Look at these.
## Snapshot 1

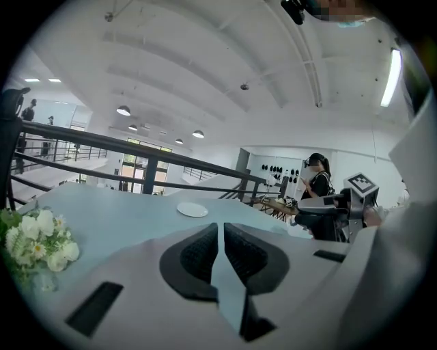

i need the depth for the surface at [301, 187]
Approx. 3.56m.

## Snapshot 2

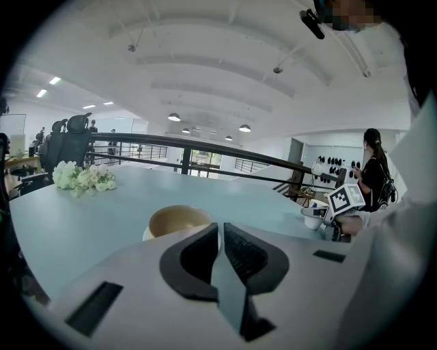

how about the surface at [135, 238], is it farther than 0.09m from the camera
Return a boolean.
True

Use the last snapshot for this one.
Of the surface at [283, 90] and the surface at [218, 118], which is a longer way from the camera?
The surface at [218, 118].

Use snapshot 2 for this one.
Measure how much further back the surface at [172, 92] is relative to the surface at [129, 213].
Approx. 3.33m.

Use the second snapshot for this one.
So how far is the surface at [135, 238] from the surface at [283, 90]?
Approx. 4.55m.

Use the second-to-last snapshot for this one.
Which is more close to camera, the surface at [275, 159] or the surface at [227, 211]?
The surface at [227, 211].

